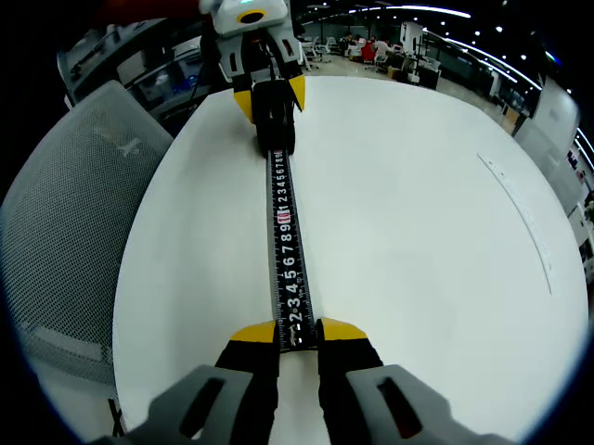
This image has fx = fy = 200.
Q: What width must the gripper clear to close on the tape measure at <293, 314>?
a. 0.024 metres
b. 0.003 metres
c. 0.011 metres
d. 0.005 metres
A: a.
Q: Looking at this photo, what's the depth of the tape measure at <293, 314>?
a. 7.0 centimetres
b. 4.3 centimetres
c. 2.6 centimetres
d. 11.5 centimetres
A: d.
